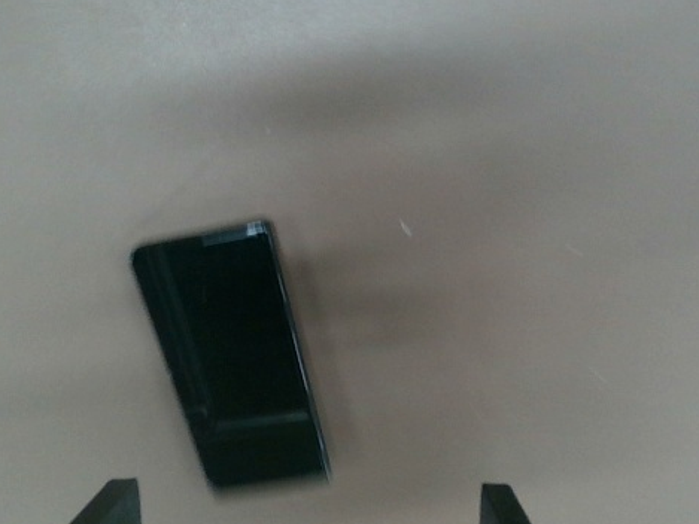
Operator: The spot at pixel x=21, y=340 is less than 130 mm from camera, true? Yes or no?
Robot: no
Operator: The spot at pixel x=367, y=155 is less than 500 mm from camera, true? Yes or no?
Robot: yes
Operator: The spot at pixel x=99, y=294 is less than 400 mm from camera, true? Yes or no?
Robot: yes
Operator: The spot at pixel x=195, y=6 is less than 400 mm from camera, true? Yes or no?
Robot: yes
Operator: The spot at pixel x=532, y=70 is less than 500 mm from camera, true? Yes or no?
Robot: yes
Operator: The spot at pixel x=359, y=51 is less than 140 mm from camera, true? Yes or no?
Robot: no
